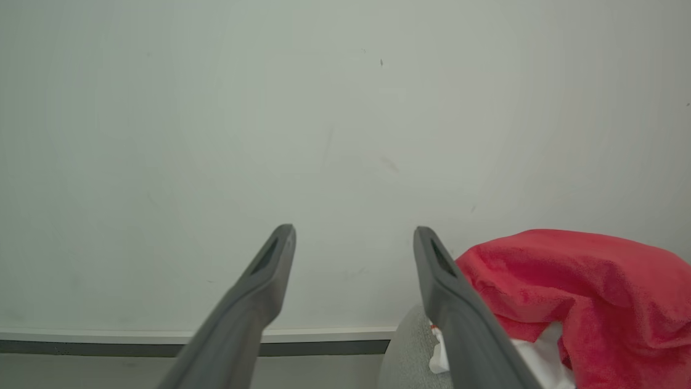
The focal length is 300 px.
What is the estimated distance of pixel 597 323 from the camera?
0.640 ft

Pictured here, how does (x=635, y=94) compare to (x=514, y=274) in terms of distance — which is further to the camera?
(x=635, y=94)

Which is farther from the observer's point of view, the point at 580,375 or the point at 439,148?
the point at 439,148

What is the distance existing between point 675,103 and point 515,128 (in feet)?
0.952

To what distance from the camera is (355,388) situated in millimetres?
570

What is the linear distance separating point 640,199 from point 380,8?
0.588 m

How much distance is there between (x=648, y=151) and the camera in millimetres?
506

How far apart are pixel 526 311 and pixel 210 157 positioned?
499 mm

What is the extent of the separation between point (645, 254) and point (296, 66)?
0.468m

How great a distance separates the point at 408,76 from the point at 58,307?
32.54 inches

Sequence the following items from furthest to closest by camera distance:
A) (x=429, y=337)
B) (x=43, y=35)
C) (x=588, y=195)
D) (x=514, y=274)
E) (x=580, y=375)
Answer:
(x=588, y=195) → (x=43, y=35) → (x=429, y=337) → (x=514, y=274) → (x=580, y=375)

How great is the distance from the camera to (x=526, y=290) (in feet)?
0.731

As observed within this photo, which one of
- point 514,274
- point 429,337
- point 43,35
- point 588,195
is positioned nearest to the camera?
point 514,274

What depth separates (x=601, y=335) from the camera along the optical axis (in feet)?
0.633

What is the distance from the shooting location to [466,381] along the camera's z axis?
0.207 feet

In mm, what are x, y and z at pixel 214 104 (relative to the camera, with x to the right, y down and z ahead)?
(-208, -142, 495)

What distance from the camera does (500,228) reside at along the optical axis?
1.828 feet

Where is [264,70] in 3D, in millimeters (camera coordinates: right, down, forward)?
(-124, -190, 481)

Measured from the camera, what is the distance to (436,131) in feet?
1.655

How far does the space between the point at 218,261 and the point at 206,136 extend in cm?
23.4

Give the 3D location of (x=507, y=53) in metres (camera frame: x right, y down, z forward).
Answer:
(0.252, -0.219, 0.467)

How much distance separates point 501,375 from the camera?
5.7 centimetres
